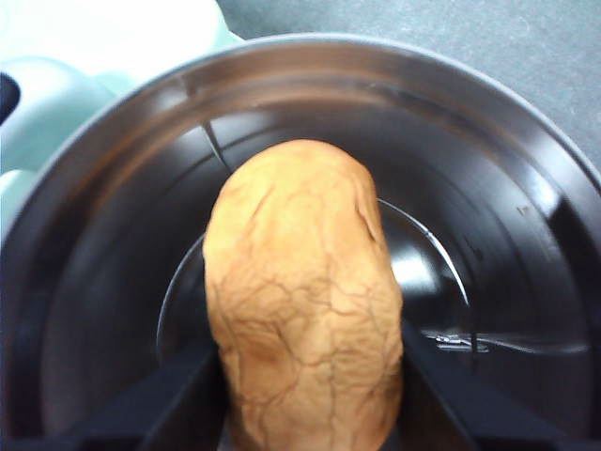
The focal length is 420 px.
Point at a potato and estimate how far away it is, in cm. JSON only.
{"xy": [300, 301], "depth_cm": 8.2}
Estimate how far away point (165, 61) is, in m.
0.160
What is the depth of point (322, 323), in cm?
8.2
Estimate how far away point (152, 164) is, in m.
0.118
